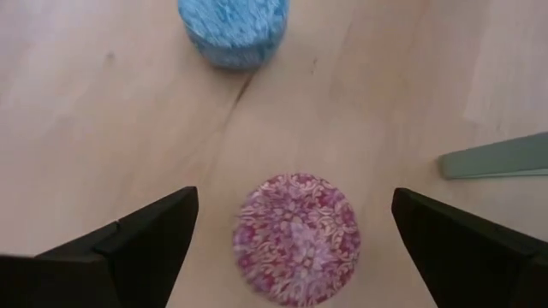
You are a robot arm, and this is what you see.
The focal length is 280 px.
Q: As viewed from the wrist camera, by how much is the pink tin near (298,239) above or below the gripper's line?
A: 0.028 m down.
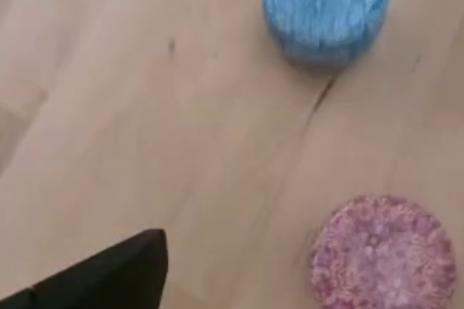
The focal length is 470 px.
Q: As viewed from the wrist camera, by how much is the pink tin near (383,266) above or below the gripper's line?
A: 0.050 m down.
